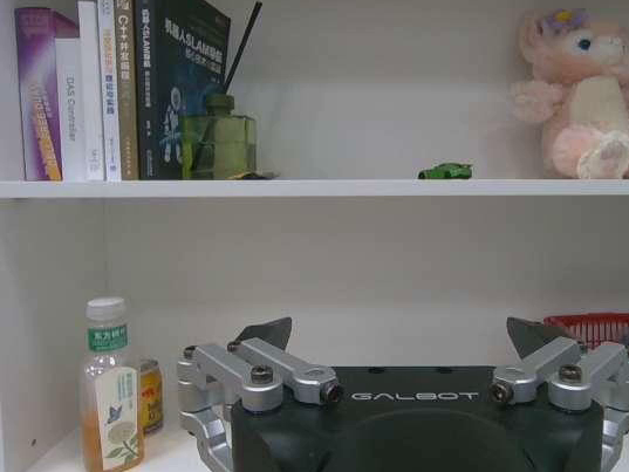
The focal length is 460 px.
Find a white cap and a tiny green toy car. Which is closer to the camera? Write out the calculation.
White cap: at (106, 308), depth ≈ 54.2 cm
Tiny green toy car: at (446, 170), depth ≈ 62.6 cm
Depths: 54.2 < 62.6
Answer: white cap
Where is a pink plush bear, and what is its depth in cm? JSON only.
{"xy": [587, 103], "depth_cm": 66.3}
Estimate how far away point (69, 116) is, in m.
0.551
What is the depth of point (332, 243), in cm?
77.0
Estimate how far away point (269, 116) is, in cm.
74.7
